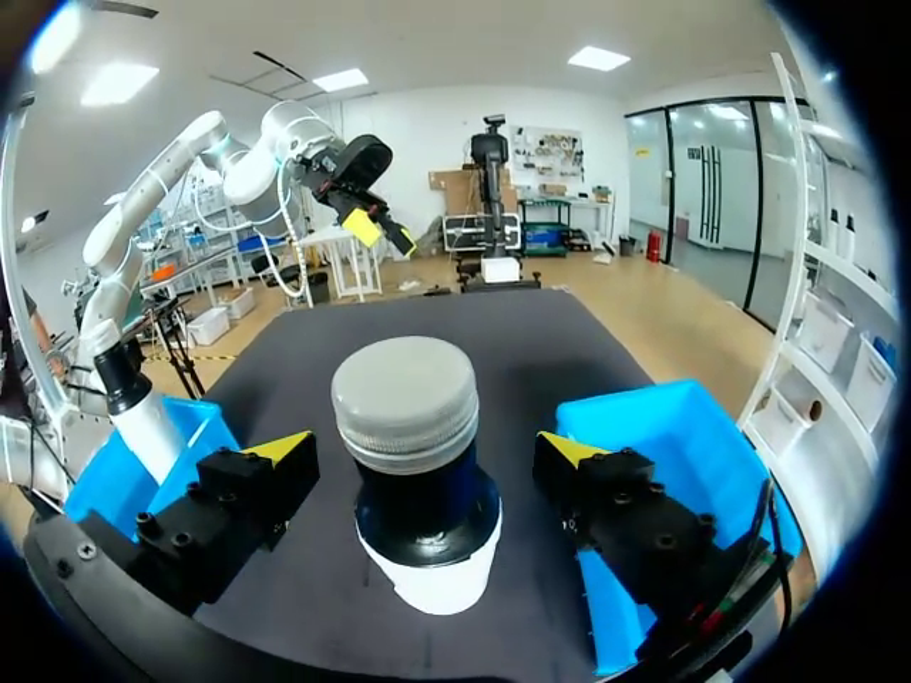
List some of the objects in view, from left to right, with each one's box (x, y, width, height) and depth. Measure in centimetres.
1. white plastic bin: [188, 307, 41, 39]; 218.2 cm
2. white plastic bin: [225, 287, 31, 33]; 260.3 cm
3. black trash can: [307, 272, 23, 33]; 262.5 cm
4. white bottle with black cap: [332, 337, 170, 278]; 8.2 cm
5. cardboard box: [428, 169, 90, 46]; 362.9 cm
6. black trash can: [619, 236, 17, 20]; 350.9 cm
7. red fire extinguisher: [646, 231, 16, 32]; 331.3 cm

